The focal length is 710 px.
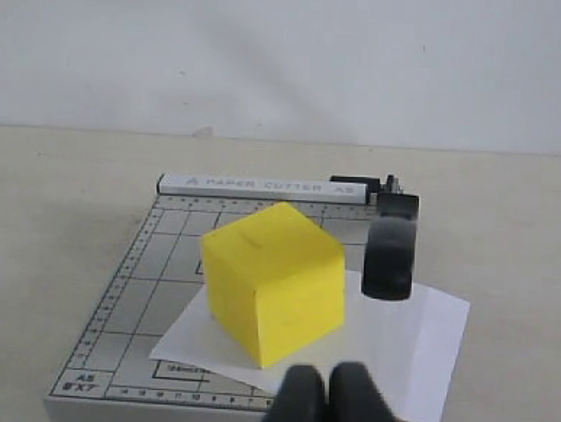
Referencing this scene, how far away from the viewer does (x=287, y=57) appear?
661mm

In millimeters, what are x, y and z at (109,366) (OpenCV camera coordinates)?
(-99, 91, 427)

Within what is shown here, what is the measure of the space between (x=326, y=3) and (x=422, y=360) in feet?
1.115

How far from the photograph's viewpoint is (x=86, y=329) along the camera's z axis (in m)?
0.454

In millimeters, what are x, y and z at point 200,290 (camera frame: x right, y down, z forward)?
(-52, 53, 478)

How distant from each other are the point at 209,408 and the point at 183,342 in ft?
0.175

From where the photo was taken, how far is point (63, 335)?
502mm

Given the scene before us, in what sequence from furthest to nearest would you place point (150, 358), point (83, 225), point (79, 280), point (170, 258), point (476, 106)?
point (476, 106) → point (83, 225) → point (79, 280) → point (170, 258) → point (150, 358)

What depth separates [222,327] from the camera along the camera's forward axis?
0.447 meters

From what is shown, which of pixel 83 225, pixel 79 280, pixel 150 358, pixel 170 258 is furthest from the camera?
pixel 83 225

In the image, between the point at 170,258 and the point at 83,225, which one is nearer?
the point at 170,258

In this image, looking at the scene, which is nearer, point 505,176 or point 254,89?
point 505,176

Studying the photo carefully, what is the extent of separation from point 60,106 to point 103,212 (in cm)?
17.6

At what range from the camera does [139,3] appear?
0.659m

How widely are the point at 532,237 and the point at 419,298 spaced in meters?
0.157

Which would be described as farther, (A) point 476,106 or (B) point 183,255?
(A) point 476,106

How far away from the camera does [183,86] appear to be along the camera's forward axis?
70.1cm

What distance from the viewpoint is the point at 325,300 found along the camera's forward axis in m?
0.421

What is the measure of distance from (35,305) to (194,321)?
143 mm

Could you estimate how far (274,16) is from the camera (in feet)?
2.099

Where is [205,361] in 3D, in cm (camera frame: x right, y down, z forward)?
(-4.4, 8.9, 42.5)

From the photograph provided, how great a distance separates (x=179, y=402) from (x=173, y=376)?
2.0cm

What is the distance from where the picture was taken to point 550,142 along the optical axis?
0.659 m
